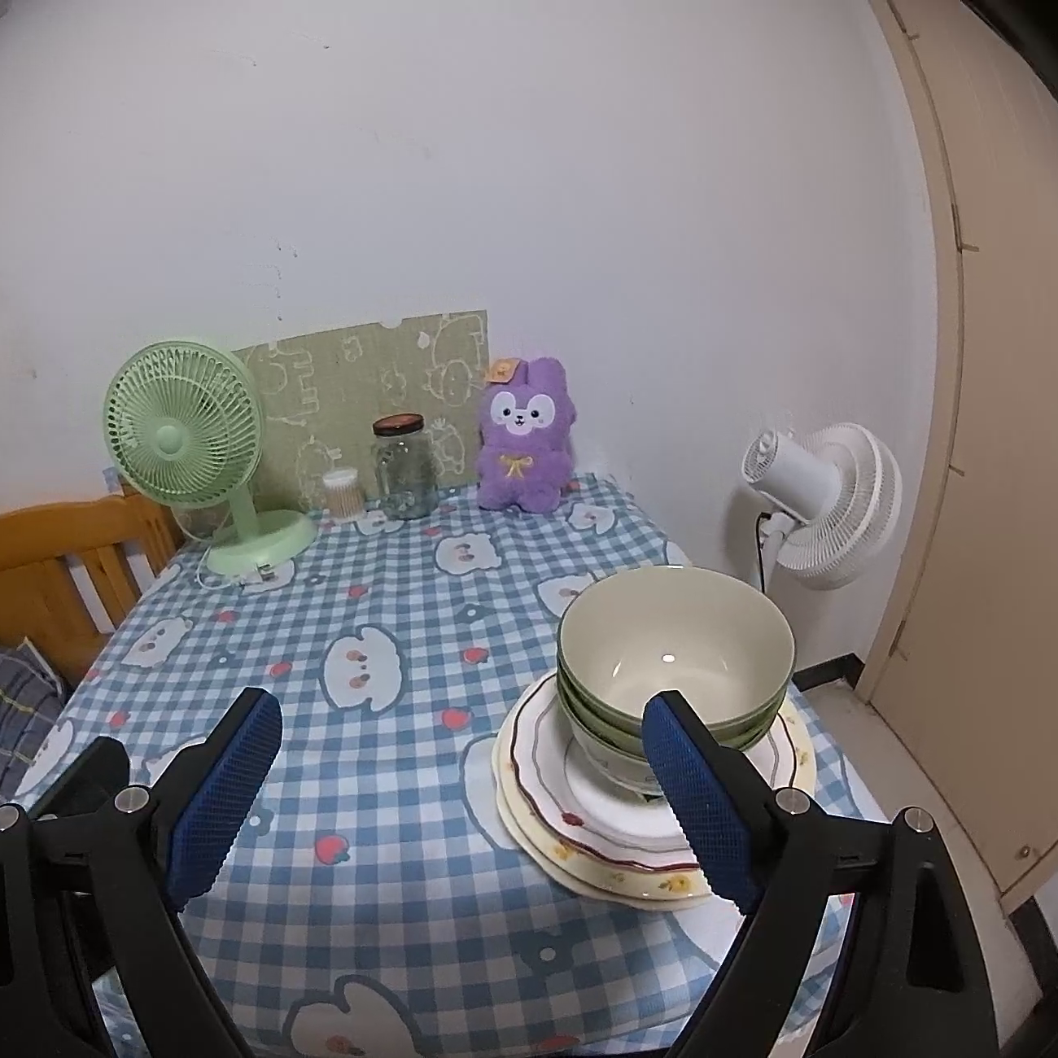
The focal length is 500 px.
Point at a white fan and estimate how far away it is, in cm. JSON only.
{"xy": [832, 483], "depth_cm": 62.8}
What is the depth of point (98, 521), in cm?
72.3
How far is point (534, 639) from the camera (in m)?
0.456
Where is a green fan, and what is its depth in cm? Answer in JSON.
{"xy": [181, 413], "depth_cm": 48.3}
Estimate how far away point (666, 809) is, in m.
0.250
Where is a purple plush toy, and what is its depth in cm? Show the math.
Location: (526, 417)
Edges: (482, 431), (569, 436)
Span in the image = sqrt((569 - 482)**2 + (436 - 431)**2) = 87 px
True span ~ 12.2 cm
Distance from the camera = focal length * true span / span in the image = 500 * 12.2 / 87 = 70.1 cm
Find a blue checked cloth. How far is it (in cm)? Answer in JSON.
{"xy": [367, 916], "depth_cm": 23.9}
